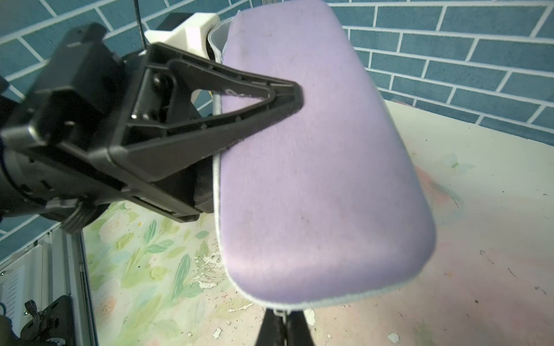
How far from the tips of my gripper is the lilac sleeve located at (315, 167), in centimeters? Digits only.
5.9

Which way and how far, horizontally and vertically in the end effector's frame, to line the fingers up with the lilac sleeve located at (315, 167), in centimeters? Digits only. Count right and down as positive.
1.4, -5.6

